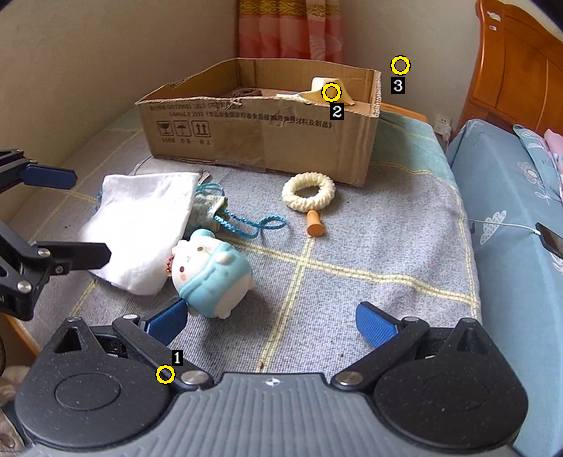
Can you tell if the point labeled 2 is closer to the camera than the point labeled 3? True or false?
true
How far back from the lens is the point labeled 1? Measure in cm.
roughly 5.7 cm
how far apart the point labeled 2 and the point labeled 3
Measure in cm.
roughly 95.0 cm
